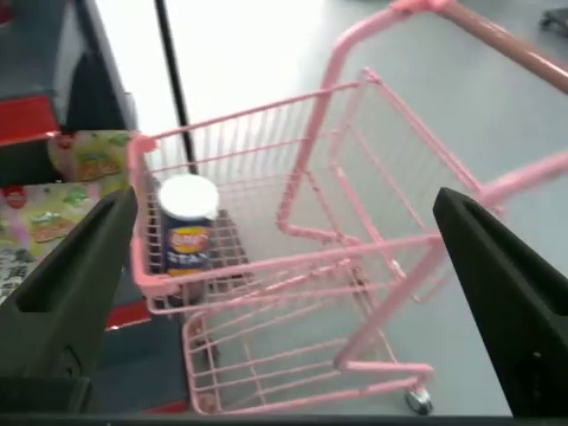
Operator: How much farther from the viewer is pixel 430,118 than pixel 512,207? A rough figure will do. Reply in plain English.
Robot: I'd say 0.5 metres.
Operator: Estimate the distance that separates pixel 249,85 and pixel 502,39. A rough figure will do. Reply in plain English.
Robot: approx 1.8 metres
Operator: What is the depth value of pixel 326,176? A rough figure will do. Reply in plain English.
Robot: Depth: 1.7 metres.
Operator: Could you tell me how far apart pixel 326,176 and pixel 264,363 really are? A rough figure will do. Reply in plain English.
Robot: About 0.8 metres apart.
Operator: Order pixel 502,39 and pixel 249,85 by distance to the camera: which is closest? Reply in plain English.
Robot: Pixel 502,39 is nearer.
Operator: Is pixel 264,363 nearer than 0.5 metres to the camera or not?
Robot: No.
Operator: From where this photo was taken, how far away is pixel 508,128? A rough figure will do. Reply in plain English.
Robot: That's 2.1 metres.
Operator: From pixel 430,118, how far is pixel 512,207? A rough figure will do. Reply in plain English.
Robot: They're about 0.7 metres apart.
